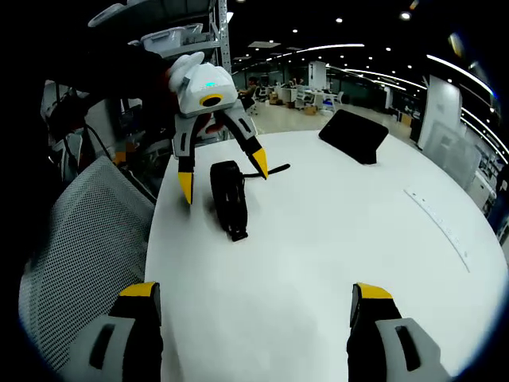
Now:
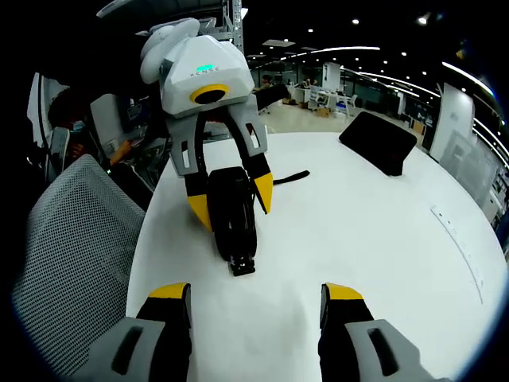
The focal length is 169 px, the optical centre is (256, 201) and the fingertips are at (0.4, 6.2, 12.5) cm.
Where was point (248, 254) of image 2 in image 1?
[242, 225]
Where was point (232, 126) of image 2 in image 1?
[228, 121]
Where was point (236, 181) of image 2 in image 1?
[230, 168]
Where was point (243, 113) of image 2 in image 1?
[235, 112]
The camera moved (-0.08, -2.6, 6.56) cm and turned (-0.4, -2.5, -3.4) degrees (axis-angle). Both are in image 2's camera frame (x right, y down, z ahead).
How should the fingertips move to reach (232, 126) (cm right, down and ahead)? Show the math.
Same point in image 1: (228, 121)
Lens distortion: small
Without the rotation = (228, 121) rotated by (0.4, 2.5, 3.4) degrees = (240, 119)
Parallax in x = 240 - 232 = 8 px, too small to triangulate
Depth ≈ 16.0 cm
Right of the camera ≈ -2.4 cm
Down from the camera ≈ -7.8 cm
From the fingertips = (right, down, depth) - fingertips = (-2.4, -7.8, 16.0) - (0.4, 6.2, 12.5) = (-2.8, -14.0, 3.5) cm
Between the fingers? no
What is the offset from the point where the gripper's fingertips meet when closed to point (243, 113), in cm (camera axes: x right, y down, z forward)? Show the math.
Same point in image 1: (235, 112)
Lens distortion: small
Without the rotation = (235, 112) rotated by (0.4, 2.5, 3.4) degrees = (248, 110)
Parallax in x = 248 - 243 = 5 px, too small to triangulate
Depth ≈ 15.3 cm
Right of the camera ≈ -1.3 cm
Down from the camera ≈ -8.9 cm
From the fingertips = (right, down, depth) - fingertips = (-1.3, -8.9, 15.3) - (0.4, 6.2, 12.5) = (-1.7, -15.1, 2.8) cm
Between the fingers? no
